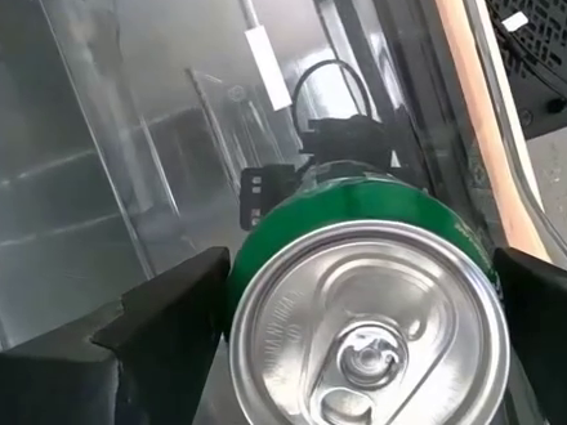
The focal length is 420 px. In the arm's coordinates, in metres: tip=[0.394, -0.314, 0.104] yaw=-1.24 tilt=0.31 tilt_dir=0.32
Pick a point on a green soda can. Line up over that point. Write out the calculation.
Green soda can: pixel (367, 309)
Where the gripper would land: (359, 265)
Offset right in the image ≈ -0.001 m
Offset up in the image ≈ -0.004 m
Image right, in the arm's axes = (cos(yaw), sin(yaw)) = (cos(-1.24), sin(-1.24)) = (0.325, -0.946)
Image up, in the arm's axes = (-sin(yaw), cos(yaw)) = (0.946, 0.325)
Move = offset right × image right + offset up × image up = -0.001 × (0.325, -0.946) + (-0.004) × (0.946, 0.325) = (-0.004, 0.000) m
New position = tip + move = (0.394, -0.314) + (-0.004, 0.000) = (0.390, -0.314) m
Length of the move = √((-0.004)² + 0.000²) = 0.004 m
Lined up to begin with (within 0.02 m)? 0.004 < 0.02, so yes
